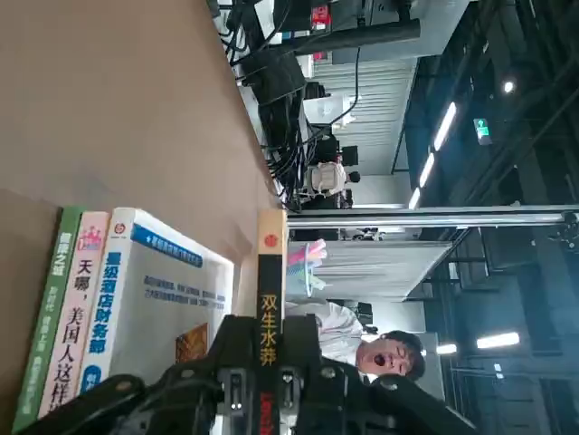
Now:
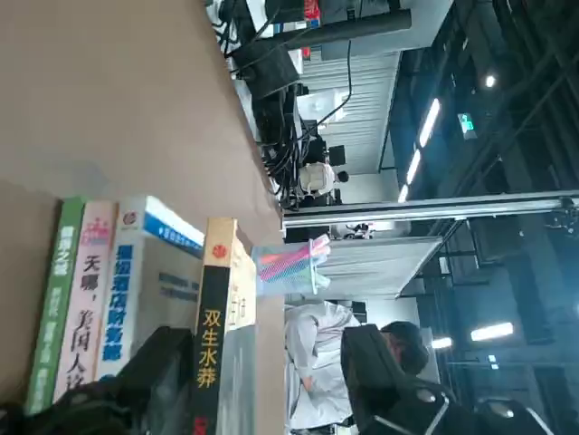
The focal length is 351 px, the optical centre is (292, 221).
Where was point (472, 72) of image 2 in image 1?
[491, 76]
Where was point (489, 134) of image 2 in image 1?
[505, 141]
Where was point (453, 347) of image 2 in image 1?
[458, 354]
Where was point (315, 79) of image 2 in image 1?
[330, 78]
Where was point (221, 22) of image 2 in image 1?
[228, 31]
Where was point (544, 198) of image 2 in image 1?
[547, 212]
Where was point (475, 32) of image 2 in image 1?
[496, 35]
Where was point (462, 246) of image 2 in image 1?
[472, 252]
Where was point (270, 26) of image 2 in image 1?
[279, 34]
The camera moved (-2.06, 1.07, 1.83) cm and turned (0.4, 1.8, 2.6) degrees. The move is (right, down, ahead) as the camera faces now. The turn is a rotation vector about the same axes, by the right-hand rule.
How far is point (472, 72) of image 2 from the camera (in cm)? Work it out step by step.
Same point in image 1: (491, 76)
Lens distortion: small
Corrected for the turn = (491, 76) rotated by (-0.4, -1.8, -2.6) degrees = (470, 73)
Parallax in x = 470 - 472 = -2 px, too small to triangulate
Estimated depth ≈ 474.3 cm
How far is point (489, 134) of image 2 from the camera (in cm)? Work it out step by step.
Same point in image 1: (505, 141)
Lens distortion: small
Corrected for the turn = (505, 141) rotated by (-0.4, -1.8, -2.6) degrees = (486, 136)
Parallax in x = 486 - 489 = -3 px, too small to triangulate
Estimated depth ≈ 419.8 cm
